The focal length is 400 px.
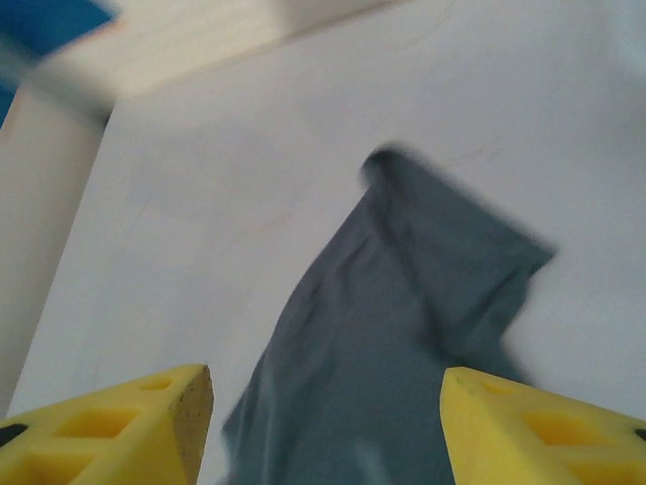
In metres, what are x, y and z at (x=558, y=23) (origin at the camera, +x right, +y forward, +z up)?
(0.220, 0.363, 0.202)

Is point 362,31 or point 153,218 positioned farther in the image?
point 153,218

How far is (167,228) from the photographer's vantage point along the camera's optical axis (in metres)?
0.56

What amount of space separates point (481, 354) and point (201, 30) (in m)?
0.56

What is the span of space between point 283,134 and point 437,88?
0.19 meters

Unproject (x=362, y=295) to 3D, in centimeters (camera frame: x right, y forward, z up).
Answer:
(3.9, 36.8, -4.9)

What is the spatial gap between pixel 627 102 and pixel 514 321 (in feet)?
0.65

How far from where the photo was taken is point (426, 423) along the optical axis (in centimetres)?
29.9

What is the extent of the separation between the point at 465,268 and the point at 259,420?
9.28 inches

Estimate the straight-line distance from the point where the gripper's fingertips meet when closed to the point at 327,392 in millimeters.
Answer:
257

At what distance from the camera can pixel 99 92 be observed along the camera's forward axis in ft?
2.44

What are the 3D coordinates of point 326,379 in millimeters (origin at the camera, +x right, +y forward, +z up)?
(5, 343, -118)

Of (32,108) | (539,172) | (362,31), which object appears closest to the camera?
(539,172)

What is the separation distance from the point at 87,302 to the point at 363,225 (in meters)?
0.46

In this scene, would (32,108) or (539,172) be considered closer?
(539,172)

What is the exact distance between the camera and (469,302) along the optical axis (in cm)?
32.1

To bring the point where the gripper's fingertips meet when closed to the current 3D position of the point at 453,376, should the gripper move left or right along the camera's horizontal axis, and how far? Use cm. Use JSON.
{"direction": "right", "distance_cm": 2.8}

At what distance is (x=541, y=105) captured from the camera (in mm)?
347

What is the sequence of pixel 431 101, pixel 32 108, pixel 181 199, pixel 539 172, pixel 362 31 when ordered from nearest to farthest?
1. pixel 539 172
2. pixel 431 101
3. pixel 362 31
4. pixel 181 199
5. pixel 32 108

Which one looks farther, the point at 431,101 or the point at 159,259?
the point at 159,259

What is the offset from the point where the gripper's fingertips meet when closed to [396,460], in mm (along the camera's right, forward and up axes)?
(55, 200, -128)

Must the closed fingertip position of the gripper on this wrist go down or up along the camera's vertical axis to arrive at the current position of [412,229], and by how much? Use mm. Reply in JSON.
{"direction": "up", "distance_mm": 45}

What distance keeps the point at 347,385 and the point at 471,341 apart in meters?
0.11

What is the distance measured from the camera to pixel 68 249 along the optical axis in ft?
2.23

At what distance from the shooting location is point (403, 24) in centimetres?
45.9

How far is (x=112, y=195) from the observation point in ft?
2.18

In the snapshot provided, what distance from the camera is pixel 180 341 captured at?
1.563 ft
